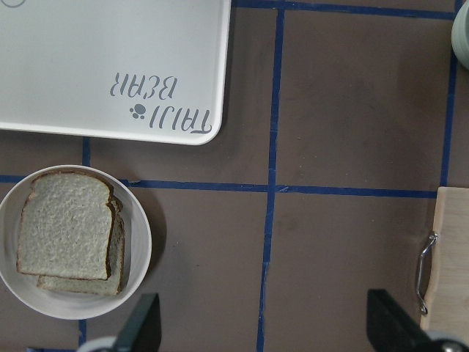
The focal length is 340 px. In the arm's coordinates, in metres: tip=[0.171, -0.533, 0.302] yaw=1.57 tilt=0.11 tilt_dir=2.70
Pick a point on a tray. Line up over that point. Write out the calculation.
Tray: pixel (111, 69)
Spot straight below the gripper: (235, 216)
Gap right in the image ≈ -0.154 m
Gap up in the image ≈ 0.193 m
Image right, in the arm's axes = (cos(yaw), sin(yaw)) = (cos(1.57), sin(1.57)) = (0.001, 1.000)
Image up, in the arm's axes = (-sin(yaw), cos(yaw)) = (-1.000, 0.001)
Move = gap right · image right + gap up · image up = -0.154 · (0.001, 1.000) + 0.193 · (-1.000, 0.001) = (-0.193, -0.154) m
New position = tip + move = (0.171, -0.533) + (-0.193, -0.154) = (-0.022, -0.687) m
Length of the move = √((-0.193)² + (-0.154)²) = 0.247 m
Lined up already (within 0.02 m)? 0.247 ≥ 0.02, so no
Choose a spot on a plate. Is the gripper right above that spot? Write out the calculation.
Plate: pixel (53, 303)
Spot straight below the gripper: (235, 216)
Gap right in the image ≈ -0.241 m
Gap up in the image ≈ -0.107 m
Image right, in the arm's axes = (cos(yaw), sin(yaw)) = (cos(1.57), sin(1.57)) = (0.001, 1.000)
Image up, in the arm's axes = (-sin(yaw), cos(yaw)) = (-1.000, 0.001)
Move = gap right · image right + gap up · image up = -0.241 · (0.001, 1.000) + (-0.107) · (-1.000, 0.001) = (0.107, -0.241) m
New position = tip + move = (0.171, -0.533) + (0.107, -0.241) = (0.278, -0.774) m
Length of the move = √(0.107² + (-0.241)²) = 0.264 m
Lined up (within 0.02 m)? 0.264 ≥ 0.02, so no
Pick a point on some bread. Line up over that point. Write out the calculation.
Bread: pixel (69, 210)
Spot straight below the gripper: (235, 216)
Gap right in the image ≈ -0.199 m
Gap up in the image ≈ 0.018 m
Image right, in the arm's axes = (cos(yaw), sin(yaw)) = (cos(1.57), sin(1.57)) = (0.001, 1.000)
Image up, in the arm's axes = (-sin(yaw), cos(yaw)) = (-1.000, 0.001)
Move = gap right · image right + gap up · image up = -0.199 · (0.001, 1.000) + 0.018 · (-1.000, 0.001) = (-0.018, -0.199) m
New position = tip + move = (0.171, -0.533) + (-0.018, -0.199) = (0.153, -0.732) m
Length of the move = √((-0.018)² + (-0.199)²) = 0.200 m
Lined up already (within 0.02 m)? 0.200 ≥ 0.02, so no
